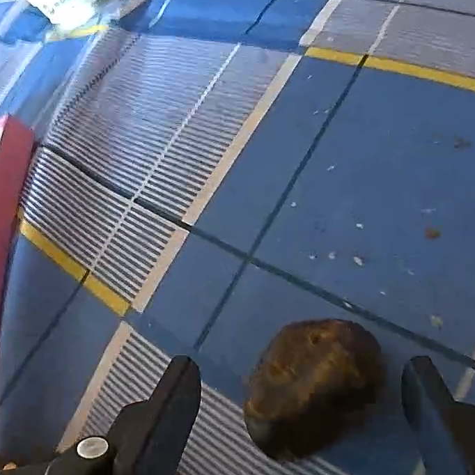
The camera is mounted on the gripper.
the dark brown fruit seen at [318, 373] grasp width (inches) = 1.8
